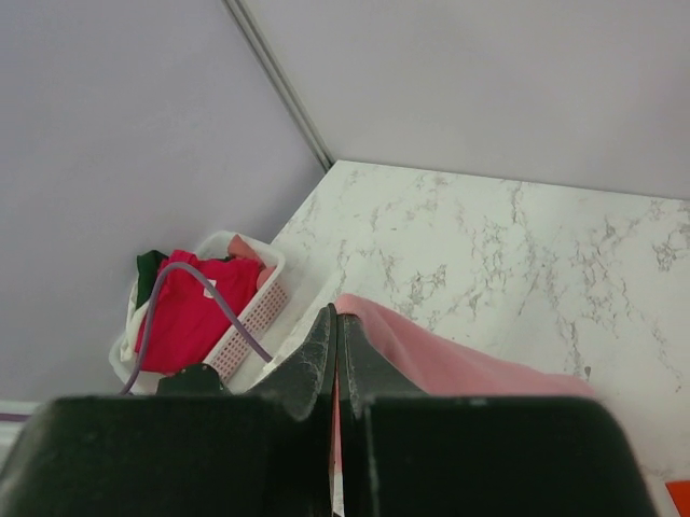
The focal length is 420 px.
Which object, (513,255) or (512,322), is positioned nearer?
(512,322)

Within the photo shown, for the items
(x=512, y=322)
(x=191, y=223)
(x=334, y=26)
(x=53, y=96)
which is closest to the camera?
(x=512, y=322)

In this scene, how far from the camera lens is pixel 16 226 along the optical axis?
68.1 cm

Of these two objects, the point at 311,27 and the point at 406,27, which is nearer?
the point at 406,27

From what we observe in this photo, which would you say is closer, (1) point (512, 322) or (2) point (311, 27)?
(1) point (512, 322)

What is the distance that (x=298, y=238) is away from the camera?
3.181ft

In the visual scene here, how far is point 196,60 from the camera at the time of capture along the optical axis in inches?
32.33

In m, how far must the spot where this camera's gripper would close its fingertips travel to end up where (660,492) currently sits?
0.505

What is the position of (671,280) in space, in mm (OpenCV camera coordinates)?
(449, 29, 570)

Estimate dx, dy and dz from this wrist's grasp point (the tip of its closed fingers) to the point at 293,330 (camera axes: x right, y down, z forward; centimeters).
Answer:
(-9.2, 11.4, 65.7)

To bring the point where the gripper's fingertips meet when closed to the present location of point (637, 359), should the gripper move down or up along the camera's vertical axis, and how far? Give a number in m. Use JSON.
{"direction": "down", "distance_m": 0.106}

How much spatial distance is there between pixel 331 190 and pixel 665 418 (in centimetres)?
76.7

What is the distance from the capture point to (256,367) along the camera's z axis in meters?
0.788

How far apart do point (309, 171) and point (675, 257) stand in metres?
0.796

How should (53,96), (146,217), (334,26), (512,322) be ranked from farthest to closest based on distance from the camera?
(146,217), (334,26), (53,96), (512,322)

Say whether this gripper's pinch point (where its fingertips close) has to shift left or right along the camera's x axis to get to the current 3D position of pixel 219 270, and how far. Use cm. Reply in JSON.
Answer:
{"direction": "left", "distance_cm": 24.3}

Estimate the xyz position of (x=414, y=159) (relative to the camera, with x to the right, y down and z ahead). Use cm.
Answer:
(15.8, -22.0, 92.9)

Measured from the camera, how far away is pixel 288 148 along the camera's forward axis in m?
1.039

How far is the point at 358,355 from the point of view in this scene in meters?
0.099

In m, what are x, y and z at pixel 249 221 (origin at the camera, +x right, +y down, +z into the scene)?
(-0.224, -0.092, 1.013)

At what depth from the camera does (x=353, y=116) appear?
92.8cm

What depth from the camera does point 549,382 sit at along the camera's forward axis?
0.536 metres

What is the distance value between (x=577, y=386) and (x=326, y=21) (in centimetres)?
71.3

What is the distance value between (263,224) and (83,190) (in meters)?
0.405

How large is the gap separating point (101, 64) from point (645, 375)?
936mm

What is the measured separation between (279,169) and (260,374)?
50.6 centimetres

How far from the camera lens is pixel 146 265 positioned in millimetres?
827
